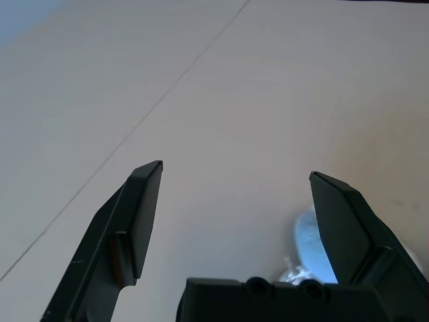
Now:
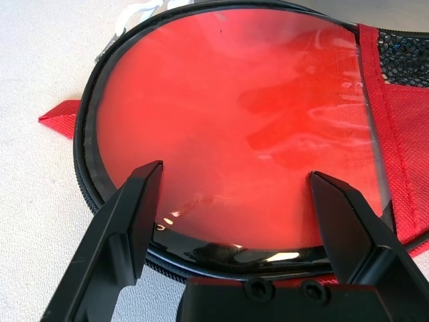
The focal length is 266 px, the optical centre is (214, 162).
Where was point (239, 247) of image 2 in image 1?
out of view
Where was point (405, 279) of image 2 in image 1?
on the gripper
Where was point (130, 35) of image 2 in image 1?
out of view
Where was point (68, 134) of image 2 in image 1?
out of view
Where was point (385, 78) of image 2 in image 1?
out of view
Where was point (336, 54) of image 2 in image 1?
out of view
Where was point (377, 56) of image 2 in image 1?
out of view
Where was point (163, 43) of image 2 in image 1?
out of view
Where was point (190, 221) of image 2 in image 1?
out of view
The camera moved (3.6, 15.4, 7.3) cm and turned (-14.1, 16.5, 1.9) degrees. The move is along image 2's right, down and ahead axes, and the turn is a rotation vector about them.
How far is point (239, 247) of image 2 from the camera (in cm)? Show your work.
In image 1: out of view, so can't triangulate
Depth by eye ≈ 11.6 cm
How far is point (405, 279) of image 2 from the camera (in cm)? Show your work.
In image 1: it moves with the camera, so can't triangulate
Depth by eye ≈ 7.0 cm
